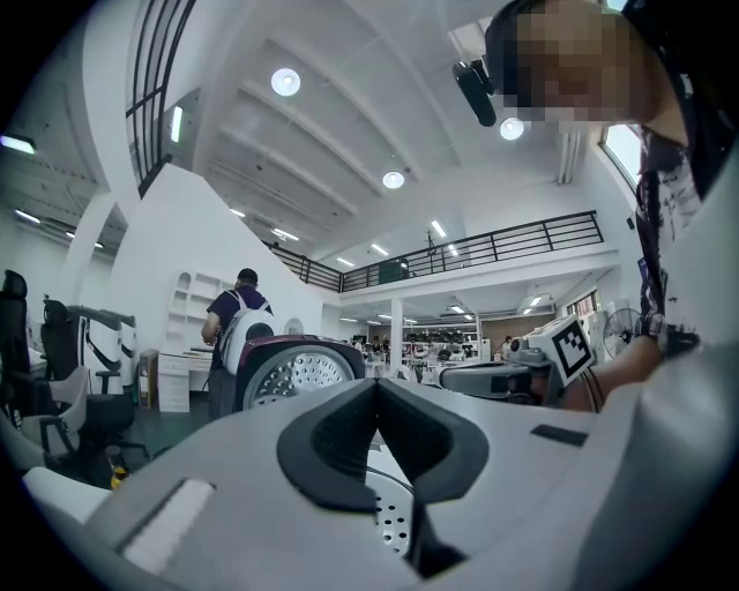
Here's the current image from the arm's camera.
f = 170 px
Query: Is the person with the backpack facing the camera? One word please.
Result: No
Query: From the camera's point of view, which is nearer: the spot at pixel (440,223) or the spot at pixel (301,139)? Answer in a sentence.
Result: The nearer to the camera, of the spot at pixel (440,223) and the spot at pixel (301,139), is the spot at pixel (301,139).
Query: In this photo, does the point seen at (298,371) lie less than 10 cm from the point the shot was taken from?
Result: no
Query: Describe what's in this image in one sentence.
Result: A fisheye view over a gripper with black jaws shows a large white workspace with a railed upper level, office chairs on the left, a person with a white backpack facing away, and another person with a blurred face leaning in at the upper right.
